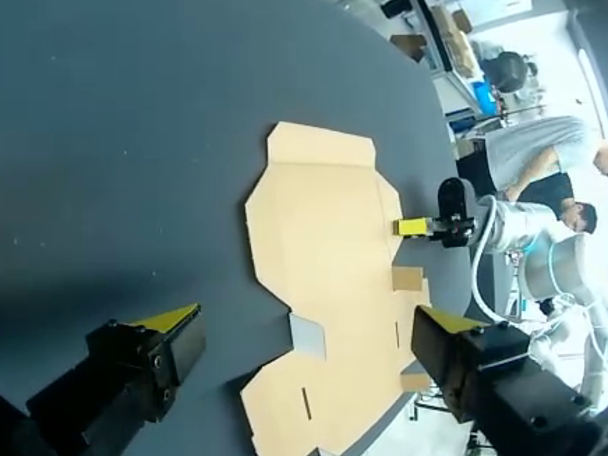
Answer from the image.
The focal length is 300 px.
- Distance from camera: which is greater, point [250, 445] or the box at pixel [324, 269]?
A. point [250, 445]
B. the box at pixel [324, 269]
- B
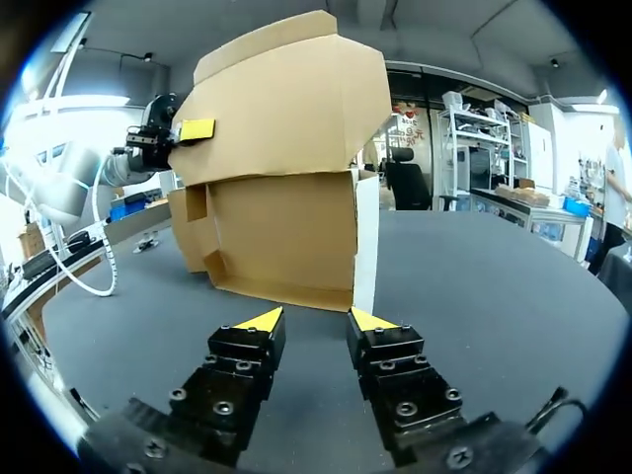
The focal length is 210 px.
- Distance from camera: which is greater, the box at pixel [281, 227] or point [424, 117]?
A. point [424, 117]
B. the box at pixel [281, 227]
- A
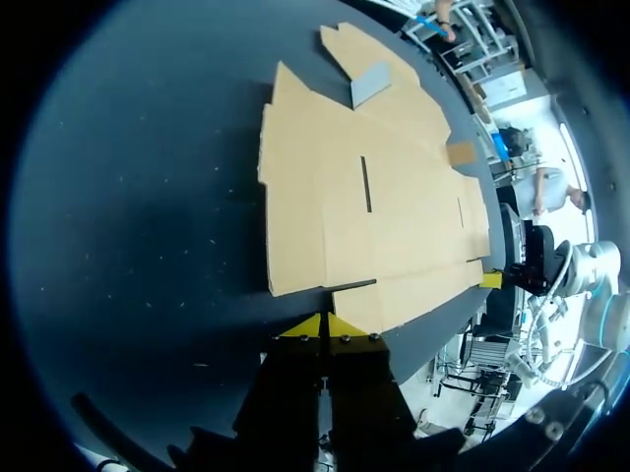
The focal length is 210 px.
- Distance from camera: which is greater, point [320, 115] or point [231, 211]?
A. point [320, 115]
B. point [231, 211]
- A
